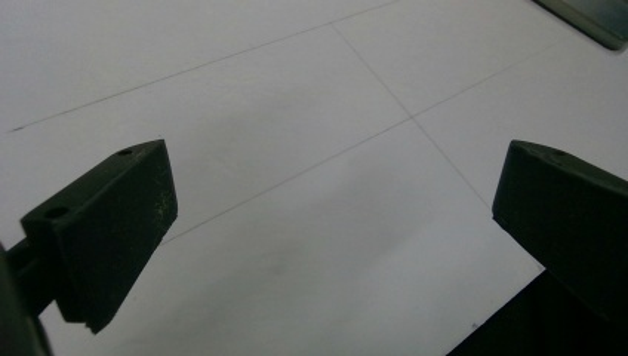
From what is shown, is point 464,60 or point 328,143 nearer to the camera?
point 328,143

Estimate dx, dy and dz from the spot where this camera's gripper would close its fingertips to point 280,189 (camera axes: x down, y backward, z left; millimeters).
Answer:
(10, -59, 22)

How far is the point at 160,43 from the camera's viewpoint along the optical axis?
200 millimetres

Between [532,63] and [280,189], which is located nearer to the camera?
[280,189]

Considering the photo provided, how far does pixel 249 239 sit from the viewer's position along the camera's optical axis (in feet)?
0.50

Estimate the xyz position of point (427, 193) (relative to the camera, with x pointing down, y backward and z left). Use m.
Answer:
(0.008, -0.176, -0.062)

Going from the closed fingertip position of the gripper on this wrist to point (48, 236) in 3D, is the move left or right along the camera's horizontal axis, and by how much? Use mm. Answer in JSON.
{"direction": "left", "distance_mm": 48}

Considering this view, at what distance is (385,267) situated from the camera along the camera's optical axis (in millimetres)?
155

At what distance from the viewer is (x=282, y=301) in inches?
5.62

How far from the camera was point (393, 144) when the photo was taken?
0.19m

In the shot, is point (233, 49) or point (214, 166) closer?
point (214, 166)

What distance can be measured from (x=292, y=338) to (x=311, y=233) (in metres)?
0.05

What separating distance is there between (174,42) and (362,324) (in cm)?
19.6

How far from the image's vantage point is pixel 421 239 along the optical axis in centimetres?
16.4

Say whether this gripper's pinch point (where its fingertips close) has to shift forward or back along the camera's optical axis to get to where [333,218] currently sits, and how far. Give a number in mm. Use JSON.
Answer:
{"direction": "forward", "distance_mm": 56}

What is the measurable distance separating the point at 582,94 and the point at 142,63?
0.29 meters

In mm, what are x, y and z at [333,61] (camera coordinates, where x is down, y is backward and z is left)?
(-77, -211, -13)

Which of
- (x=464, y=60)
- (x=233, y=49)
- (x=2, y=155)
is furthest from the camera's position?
(x=464, y=60)

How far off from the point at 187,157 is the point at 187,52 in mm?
75

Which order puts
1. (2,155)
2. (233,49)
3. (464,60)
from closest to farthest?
(2,155)
(233,49)
(464,60)

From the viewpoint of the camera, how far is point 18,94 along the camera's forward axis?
0.17 metres

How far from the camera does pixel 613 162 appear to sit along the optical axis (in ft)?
0.66

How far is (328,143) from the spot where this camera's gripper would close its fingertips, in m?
0.08

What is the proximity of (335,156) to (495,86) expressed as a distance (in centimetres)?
12.8

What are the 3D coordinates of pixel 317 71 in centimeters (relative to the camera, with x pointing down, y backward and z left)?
(-6.8, -20.6, -0.2)

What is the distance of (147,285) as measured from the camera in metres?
0.14
